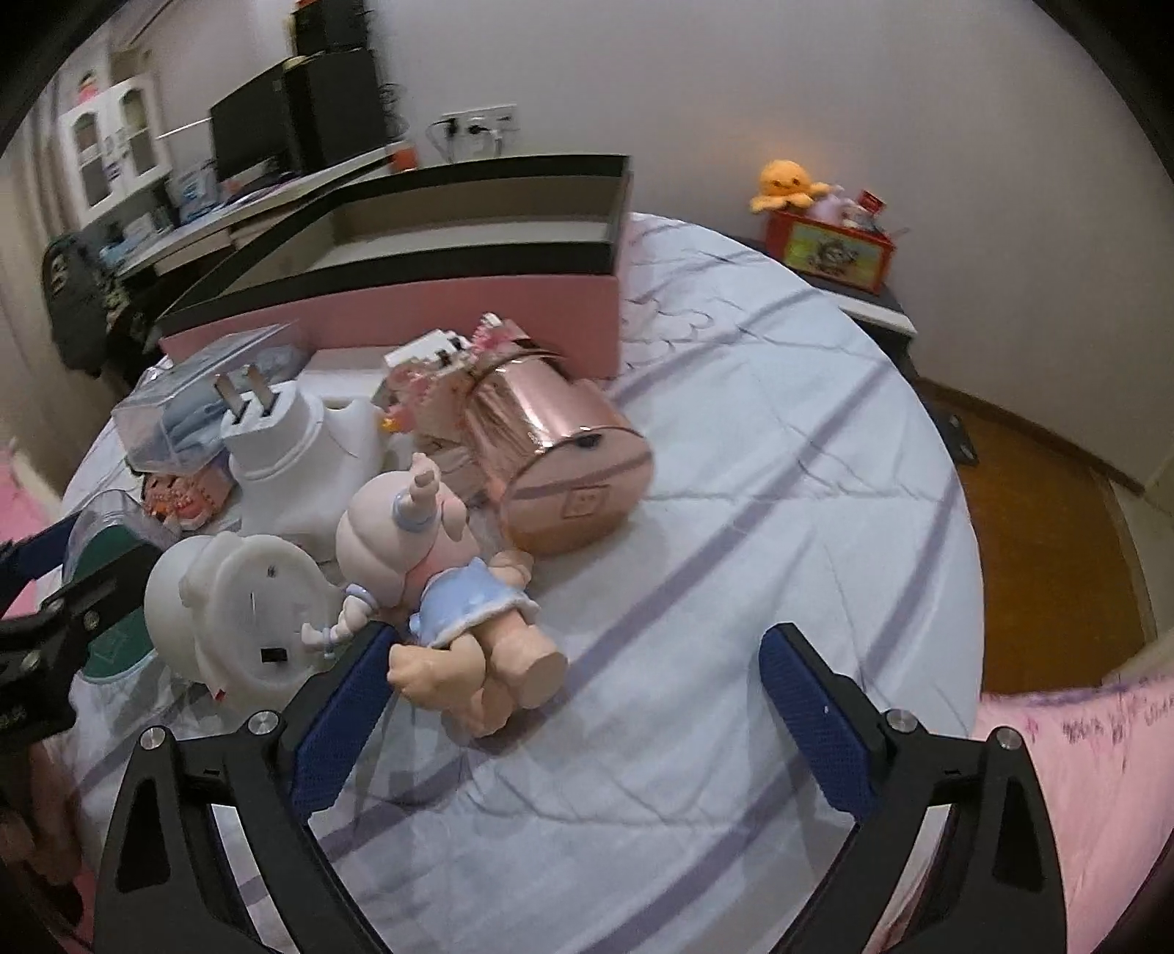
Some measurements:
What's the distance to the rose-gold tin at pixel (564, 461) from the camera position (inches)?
4.4 in
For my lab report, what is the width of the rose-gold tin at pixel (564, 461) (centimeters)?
3.9 cm
